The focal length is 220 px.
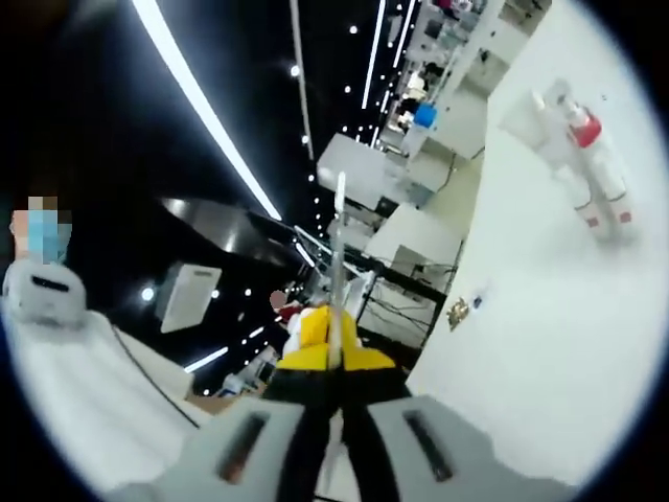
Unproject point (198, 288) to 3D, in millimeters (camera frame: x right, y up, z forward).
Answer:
(-1797, -518, 2427)

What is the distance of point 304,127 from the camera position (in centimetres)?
357.5

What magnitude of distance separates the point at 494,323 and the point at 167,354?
426.8cm

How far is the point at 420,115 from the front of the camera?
7.980 feet

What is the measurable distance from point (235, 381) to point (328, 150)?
6.001 metres

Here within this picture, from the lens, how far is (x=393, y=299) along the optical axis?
6.029ft

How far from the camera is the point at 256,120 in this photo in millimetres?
2490

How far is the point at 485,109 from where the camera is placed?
1.706 metres

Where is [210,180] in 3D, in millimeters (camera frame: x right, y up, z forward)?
(-1558, 849, 2320)

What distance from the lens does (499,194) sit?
40.4 centimetres

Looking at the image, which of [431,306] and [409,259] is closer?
[431,306]

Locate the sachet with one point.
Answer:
(340, 235)

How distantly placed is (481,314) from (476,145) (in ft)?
9.405

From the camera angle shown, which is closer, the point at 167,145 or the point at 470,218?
the point at 167,145

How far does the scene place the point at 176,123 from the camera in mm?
1430

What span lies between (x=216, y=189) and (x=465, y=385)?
302.9 centimetres

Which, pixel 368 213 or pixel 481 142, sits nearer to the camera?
pixel 481 142

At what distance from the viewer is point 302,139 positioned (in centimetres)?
379.4
